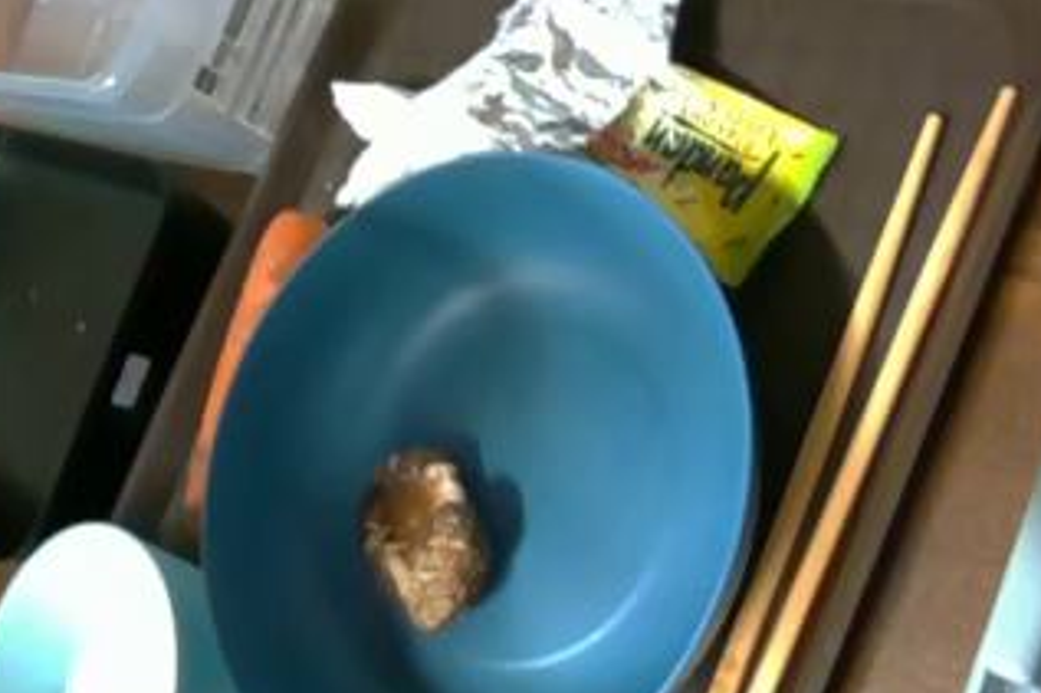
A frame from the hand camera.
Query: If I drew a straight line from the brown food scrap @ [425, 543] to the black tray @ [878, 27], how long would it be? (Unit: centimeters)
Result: 21.7 centimeters.
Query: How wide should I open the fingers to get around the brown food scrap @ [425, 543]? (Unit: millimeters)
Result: 38 millimeters.
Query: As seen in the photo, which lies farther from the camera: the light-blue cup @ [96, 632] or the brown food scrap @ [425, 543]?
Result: The light-blue cup.
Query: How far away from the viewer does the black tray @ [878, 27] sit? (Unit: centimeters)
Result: 33.4 centimeters.
